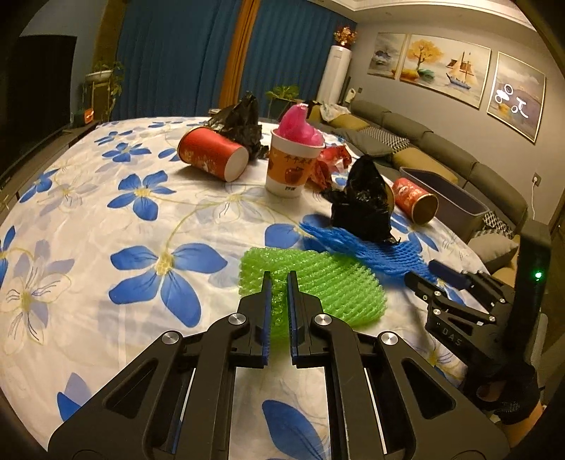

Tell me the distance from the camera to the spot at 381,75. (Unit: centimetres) 225.4 centimetres.
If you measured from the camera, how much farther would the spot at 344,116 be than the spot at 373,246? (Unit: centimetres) 221.5 centimetres.
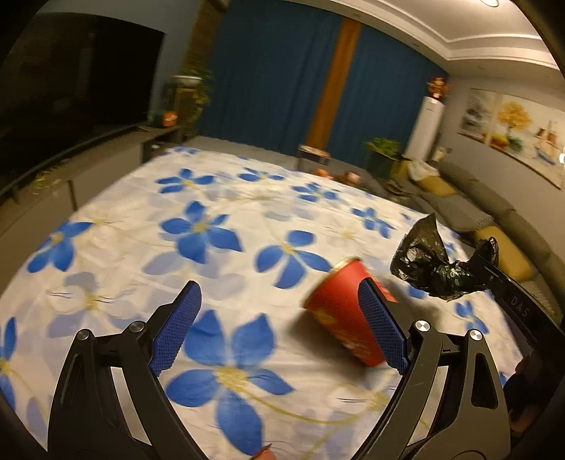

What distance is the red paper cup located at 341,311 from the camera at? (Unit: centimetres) 14.6 centimetres.
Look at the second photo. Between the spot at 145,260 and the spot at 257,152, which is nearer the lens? The spot at 145,260.
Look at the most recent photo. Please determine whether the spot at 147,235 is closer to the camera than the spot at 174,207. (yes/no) Yes.
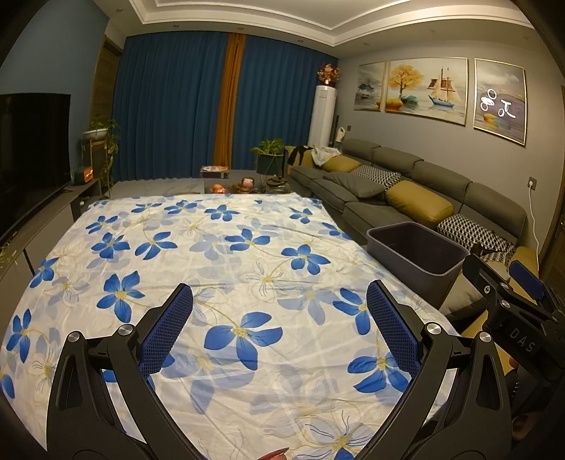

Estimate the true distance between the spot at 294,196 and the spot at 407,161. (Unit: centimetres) 183.4 centimetres.
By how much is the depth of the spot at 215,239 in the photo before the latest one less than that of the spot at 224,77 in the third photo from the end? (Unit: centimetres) 232.5 centimetres.
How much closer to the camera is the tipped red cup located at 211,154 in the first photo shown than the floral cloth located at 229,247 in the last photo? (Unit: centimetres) 18.7 centimetres.
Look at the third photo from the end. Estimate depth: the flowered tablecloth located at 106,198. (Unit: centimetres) 20.1 centimetres.
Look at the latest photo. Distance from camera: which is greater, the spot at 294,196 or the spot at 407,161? The spot at 407,161.
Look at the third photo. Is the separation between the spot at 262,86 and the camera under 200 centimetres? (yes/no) No.
